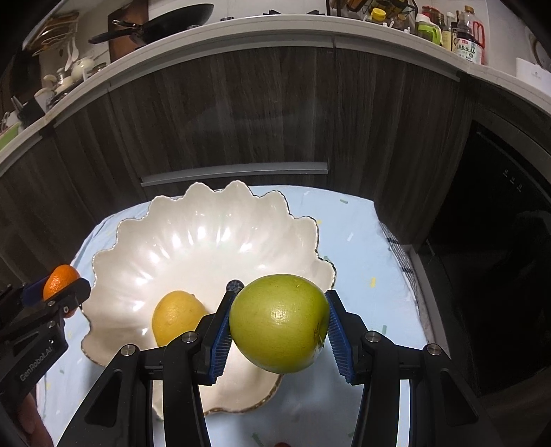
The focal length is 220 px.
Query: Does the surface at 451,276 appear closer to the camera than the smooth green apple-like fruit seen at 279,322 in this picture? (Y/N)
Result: N
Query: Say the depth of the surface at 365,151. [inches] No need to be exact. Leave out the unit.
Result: 20
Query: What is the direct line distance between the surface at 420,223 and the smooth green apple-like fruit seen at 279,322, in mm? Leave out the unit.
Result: 776
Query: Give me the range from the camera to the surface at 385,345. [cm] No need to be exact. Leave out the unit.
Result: 6
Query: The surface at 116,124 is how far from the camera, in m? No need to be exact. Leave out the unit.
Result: 0.45
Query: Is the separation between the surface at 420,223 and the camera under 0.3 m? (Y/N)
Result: N
